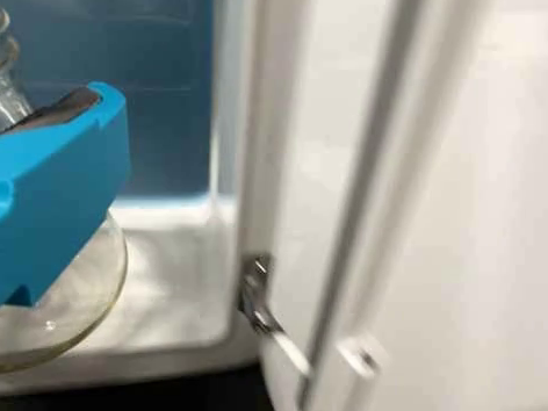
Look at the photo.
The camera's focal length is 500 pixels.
viewer distance to point (401, 202): 14 centimeters
nearer item, point (470, 11) vs point (325, 129): point (470, 11)
Euclidean distance point (405, 70) to point (470, 11): 2 centimeters
